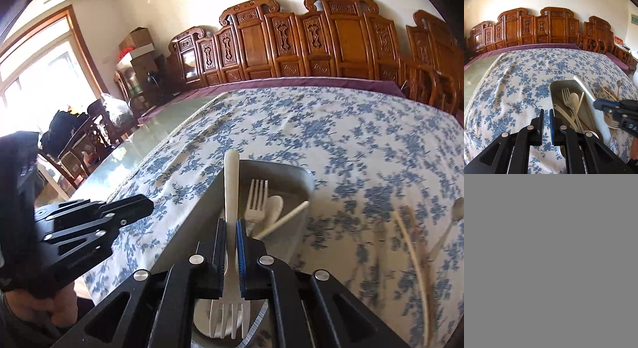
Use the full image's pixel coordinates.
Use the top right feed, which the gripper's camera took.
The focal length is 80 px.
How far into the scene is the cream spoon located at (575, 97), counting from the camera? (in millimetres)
About 243 mm.
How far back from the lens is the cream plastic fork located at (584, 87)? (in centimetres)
About 17 cm.
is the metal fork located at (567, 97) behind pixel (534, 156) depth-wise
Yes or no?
Yes.
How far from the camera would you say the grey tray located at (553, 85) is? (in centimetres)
About 24 cm.
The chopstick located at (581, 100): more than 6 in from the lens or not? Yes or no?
Yes.
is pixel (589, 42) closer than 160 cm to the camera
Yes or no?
Yes.
